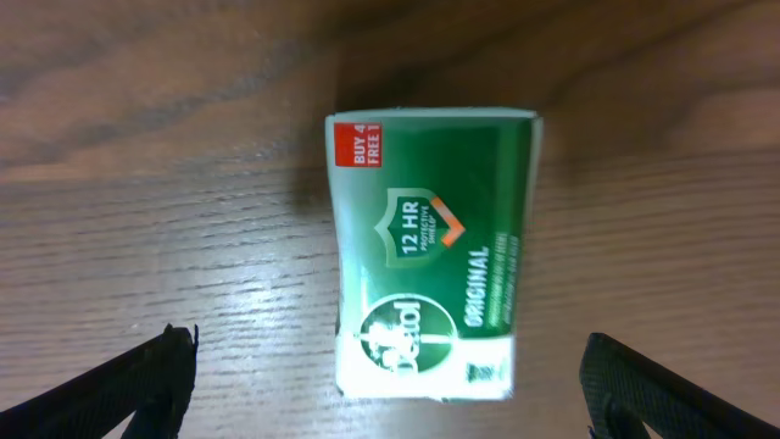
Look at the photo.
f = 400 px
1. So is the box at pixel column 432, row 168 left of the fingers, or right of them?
I'm going with right.
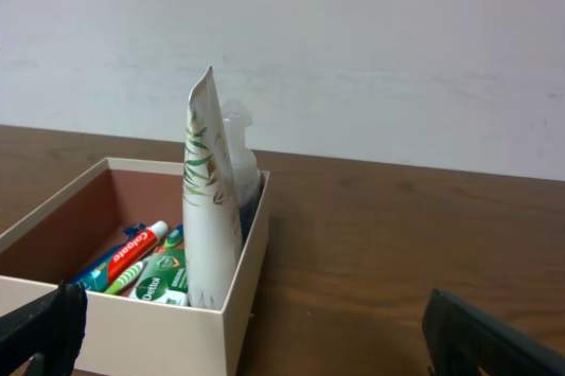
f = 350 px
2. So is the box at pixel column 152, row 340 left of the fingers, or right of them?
I'm going with left.
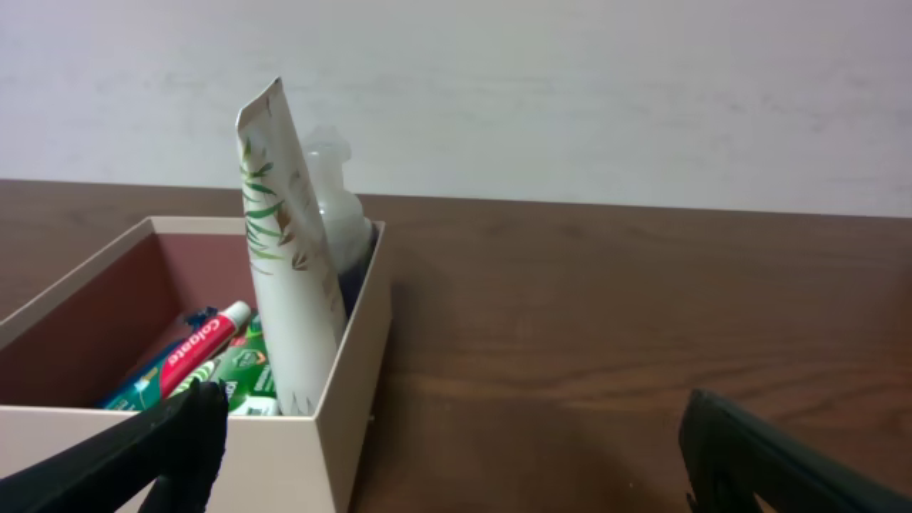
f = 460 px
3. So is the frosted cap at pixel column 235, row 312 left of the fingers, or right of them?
I'm going with left.
